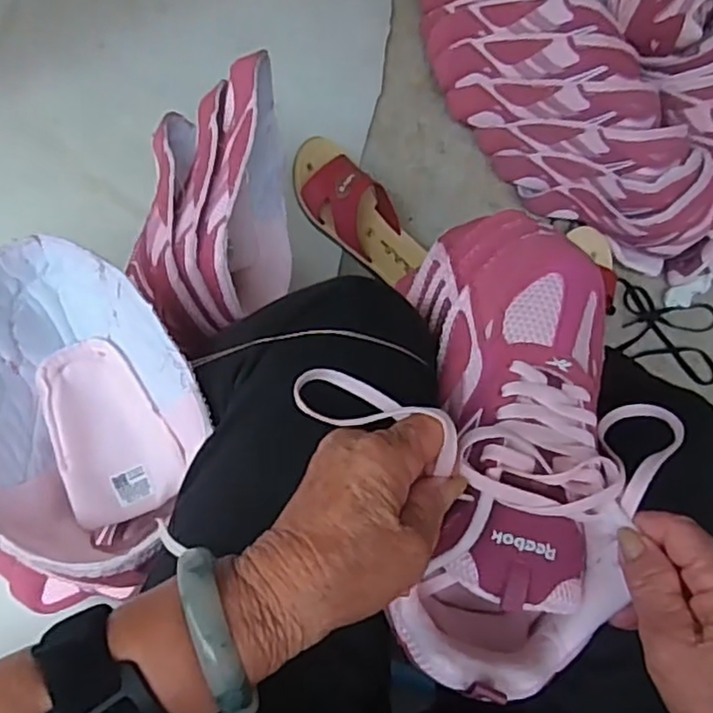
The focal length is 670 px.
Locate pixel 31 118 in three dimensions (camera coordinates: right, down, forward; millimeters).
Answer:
(-362, -264, 770)

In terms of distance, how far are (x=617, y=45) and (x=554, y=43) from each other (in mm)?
71

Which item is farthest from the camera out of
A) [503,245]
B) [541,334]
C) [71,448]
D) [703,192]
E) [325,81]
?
[325,81]

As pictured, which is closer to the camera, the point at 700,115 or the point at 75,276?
the point at 75,276

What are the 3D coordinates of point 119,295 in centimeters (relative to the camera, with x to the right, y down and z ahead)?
(-16.7, -4.2, 47.7)

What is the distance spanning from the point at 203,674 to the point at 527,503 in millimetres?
166

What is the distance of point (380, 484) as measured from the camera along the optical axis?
260mm

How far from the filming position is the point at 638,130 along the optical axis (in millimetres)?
740

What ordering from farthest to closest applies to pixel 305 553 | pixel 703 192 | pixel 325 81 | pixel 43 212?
pixel 325 81 → pixel 43 212 → pixel 703 192 → pixel 305 553

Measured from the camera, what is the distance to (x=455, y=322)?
1.300ft

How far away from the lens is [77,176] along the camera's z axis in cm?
81.7

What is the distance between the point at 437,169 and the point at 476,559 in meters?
0.647

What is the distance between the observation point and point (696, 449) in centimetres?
42.8

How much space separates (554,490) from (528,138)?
583 millimetres

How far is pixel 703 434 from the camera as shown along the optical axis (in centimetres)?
42.5

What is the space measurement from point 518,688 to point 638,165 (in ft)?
2.000

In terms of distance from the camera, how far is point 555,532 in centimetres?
32.6

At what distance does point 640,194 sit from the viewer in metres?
0.735

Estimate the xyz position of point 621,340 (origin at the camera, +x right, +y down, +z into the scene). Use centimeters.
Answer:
(33.4, -1.8, 83.0)

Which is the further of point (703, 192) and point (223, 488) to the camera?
point (703, 192)

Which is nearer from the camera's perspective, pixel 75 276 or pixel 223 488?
pixel 223 488

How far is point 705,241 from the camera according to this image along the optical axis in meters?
0.795

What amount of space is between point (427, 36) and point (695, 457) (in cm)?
64.3
